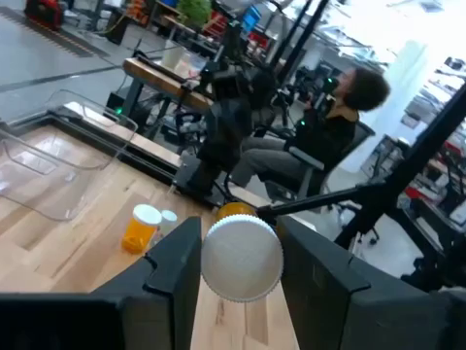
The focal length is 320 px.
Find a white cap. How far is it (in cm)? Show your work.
Pixel: (243, 251)
Opposite edges: (242, 214), (242, 301)
Apparent size = 301 - 214 = 87 px
Physical size ~ 2.5 cm
Distance = focal length * physical size / apparent size = 320 * 2.5 / 87 = 9.2 cm
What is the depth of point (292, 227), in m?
0.095
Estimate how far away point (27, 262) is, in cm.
38.7
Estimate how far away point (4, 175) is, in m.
0.439
